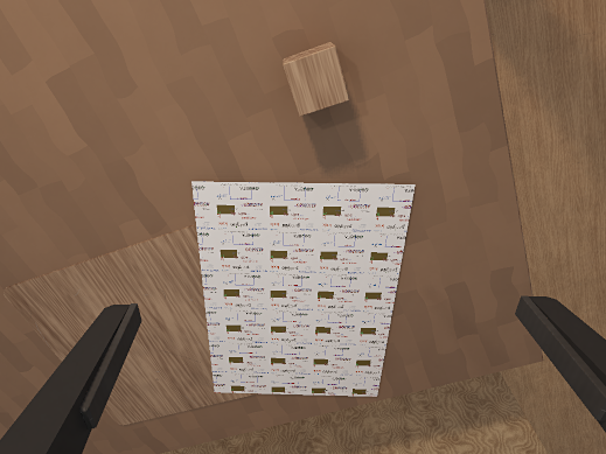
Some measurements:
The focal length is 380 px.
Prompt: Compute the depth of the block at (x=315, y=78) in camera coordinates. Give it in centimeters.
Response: 27.6 cm.

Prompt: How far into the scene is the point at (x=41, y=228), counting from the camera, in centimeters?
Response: 37.6 cm.

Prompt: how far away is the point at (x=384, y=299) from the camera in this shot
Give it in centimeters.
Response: 43.0 cm.

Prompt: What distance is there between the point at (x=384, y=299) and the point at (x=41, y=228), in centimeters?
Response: 37.0 cm.

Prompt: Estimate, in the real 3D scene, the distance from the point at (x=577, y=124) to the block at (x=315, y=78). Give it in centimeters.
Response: 97.9 cm.

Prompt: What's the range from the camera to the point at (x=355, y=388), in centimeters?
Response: 50.1 cm.

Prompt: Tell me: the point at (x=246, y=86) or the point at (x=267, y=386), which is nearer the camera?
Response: The point at (x=246, y=86).

